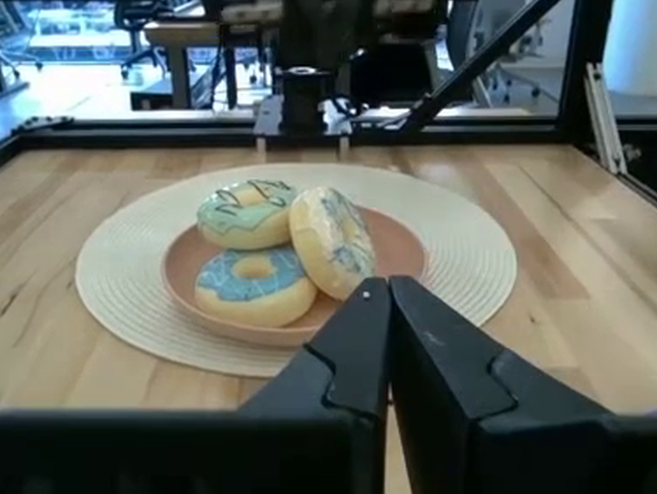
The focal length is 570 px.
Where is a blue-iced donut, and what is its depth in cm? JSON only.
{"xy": [255, 289], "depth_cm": 36.7}
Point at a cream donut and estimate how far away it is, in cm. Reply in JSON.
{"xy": [332, 245], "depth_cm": 35.8}
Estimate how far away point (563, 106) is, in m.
0.767
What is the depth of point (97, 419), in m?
0.036
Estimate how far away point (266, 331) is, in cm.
33.8
